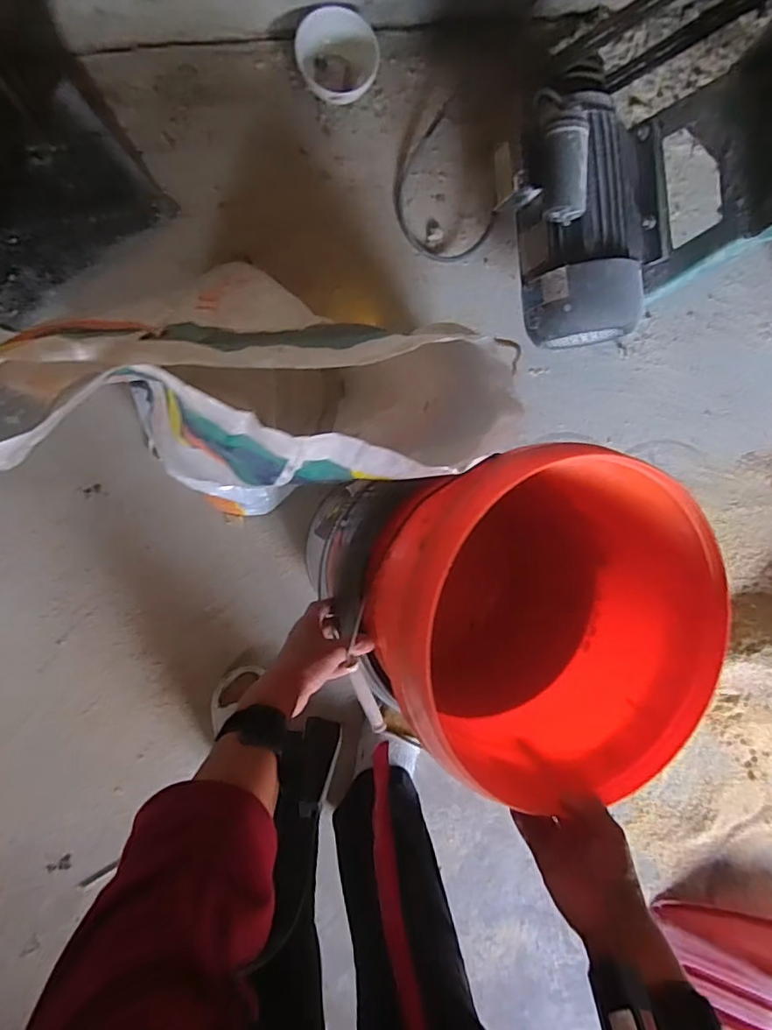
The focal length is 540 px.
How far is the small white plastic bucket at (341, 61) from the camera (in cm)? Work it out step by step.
Edge pixels: (336, 5), (336, 106)
Actual size ≈ 15.9 cm
Size in the image = 106 - 5 = 101 px
Distance from the camera = focal length × actual size / size in the image = 540 × 15.9 / 101 = 85.0 cm
